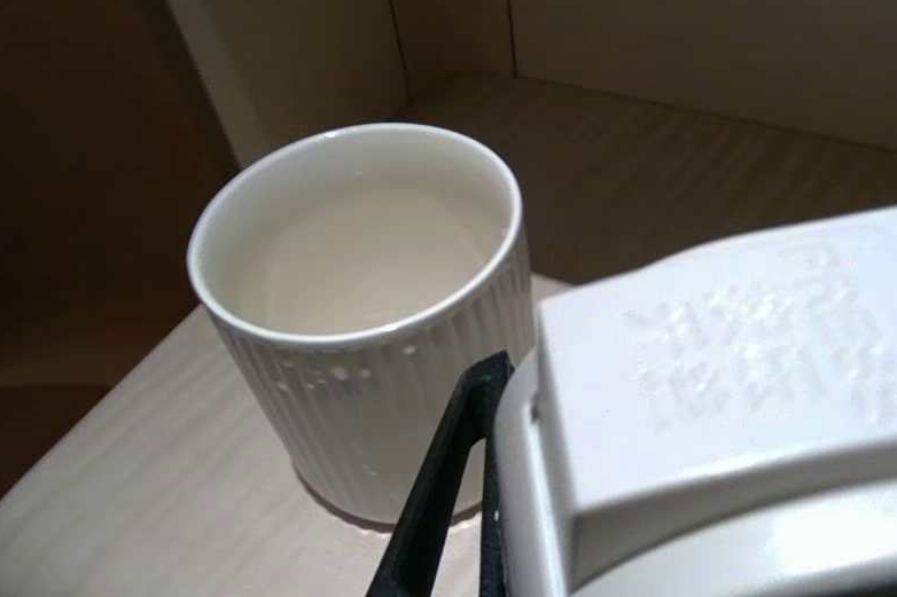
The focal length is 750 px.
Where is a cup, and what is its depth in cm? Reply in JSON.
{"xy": [358, 258], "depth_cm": 26.9}
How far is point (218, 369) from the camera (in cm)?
32.8
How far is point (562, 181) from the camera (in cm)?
40.3
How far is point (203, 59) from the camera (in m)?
0.337
